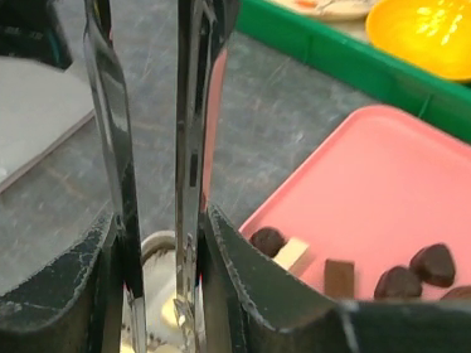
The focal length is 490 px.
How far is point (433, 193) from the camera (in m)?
0.407
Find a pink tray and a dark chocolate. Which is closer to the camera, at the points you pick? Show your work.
Pink tray: pixel (389, 188), depth ≈ 41.4 cm
Dark chocolate: pixel (433, 266), depth ≈ 35.4 cm
Comparison: 35.4 < 41.4
Closer: dark chocolate
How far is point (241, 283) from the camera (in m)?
0.086
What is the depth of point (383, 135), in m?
0.447
